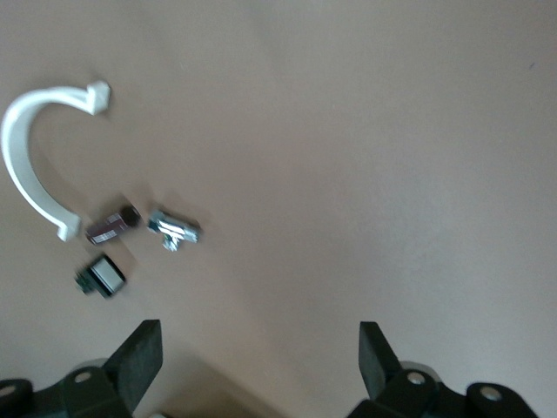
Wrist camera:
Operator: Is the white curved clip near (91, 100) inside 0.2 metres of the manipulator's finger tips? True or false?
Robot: false
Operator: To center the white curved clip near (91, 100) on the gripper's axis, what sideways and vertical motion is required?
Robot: left by 0.178 metres, up by 0.158 metres
